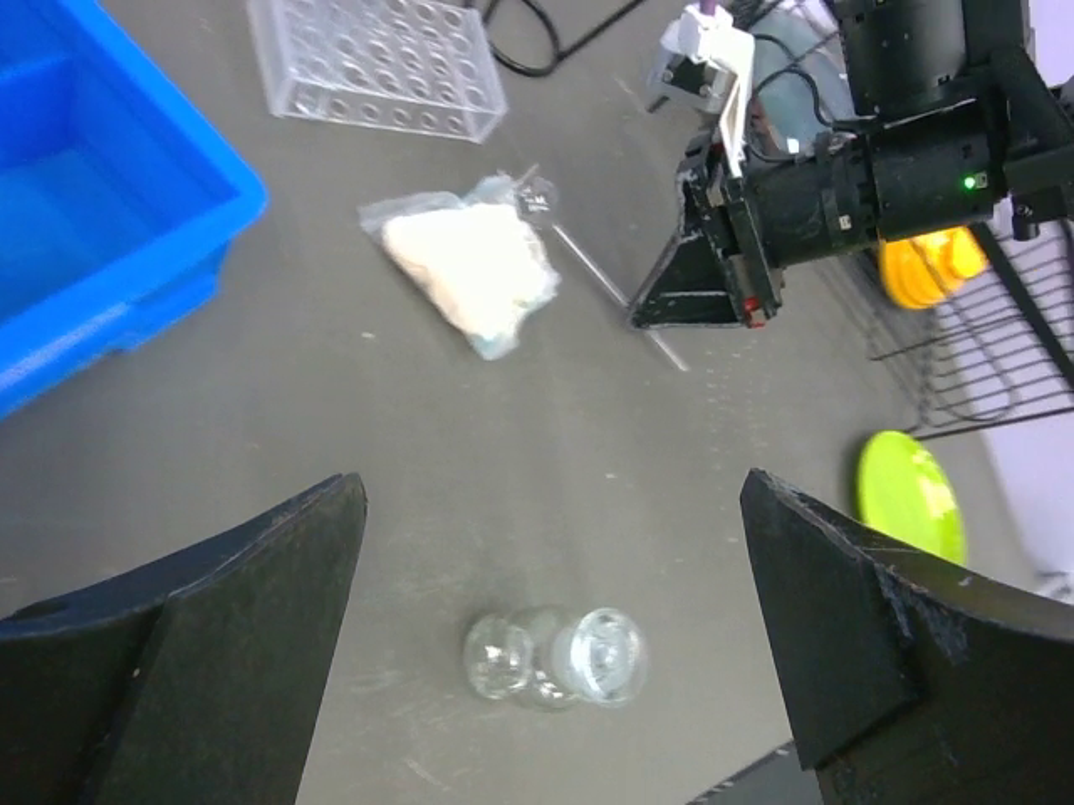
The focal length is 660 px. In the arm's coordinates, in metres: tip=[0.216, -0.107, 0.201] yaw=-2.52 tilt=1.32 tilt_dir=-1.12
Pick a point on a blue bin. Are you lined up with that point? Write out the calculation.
Blue bin: pixel (128, 200)
Going straight down, the gripper lands at: (325, 580)
Error right in the image ≈ -0.111 m
Error up in the image ≈ 0.154 m
Image right, in the arm's axes = (cos(yaw), sin(yaw)) = (cos(-2.52), sin(-2.52)) = (-0.813, -0.582)
Image up, in the arm's axes = (-sin(yaw), cos(yaw)) = (0.582, -0.813)
Move = error right × image right + error up × image up = -0.111 × (-0.813, -0.582) + 0.154 × (0.582, -0.813) = (0.180, -0.061) m
Goal = tip + move = (0.216, -0.107) + (0.180, -0.061) = (0.396, -0.168) m
Distance to move = √(0.180² + (-0.061)²) = 0.190 m
Lined up (within 0.02 m)? 0.190 ≥ 0.02, so no
